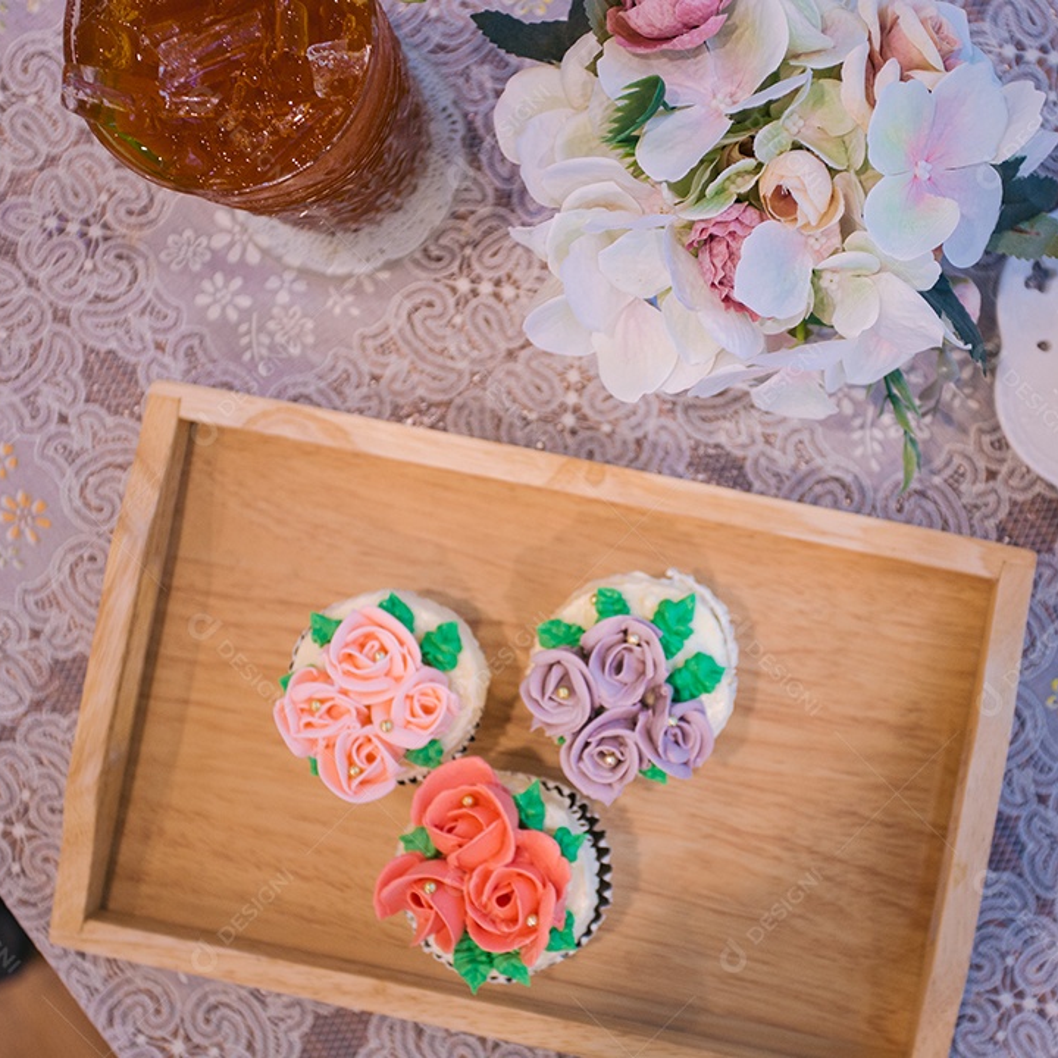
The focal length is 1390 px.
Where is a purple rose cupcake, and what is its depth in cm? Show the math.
Pixel: (634, 681)
Endpoints: (569, 781), (697, 582)
Size in pixels = sqrt((697 - 569)**2 + (781 - 582)**2) = 237 px
True size ~ 7.4 cm
Depth = focal length * true size / size in pixels = 1390 * 7.4 / 237 = 43.4 cm
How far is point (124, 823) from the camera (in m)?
0.483
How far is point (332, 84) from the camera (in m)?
0.400
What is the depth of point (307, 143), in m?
0.399
